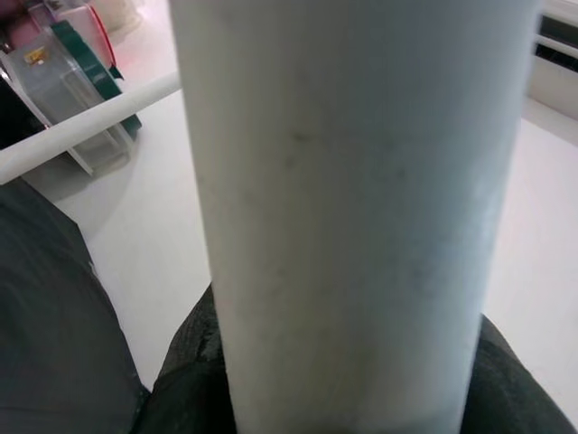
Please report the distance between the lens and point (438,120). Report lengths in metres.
Estimated at 0.045m.

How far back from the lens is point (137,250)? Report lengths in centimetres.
Approximately 82.2cm.

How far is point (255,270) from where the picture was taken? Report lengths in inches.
The depth is 2.1in.

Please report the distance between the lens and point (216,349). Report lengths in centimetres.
It's about 6.6cm away.

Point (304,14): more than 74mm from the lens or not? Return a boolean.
False

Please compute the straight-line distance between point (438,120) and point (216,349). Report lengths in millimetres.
roughly 52mm

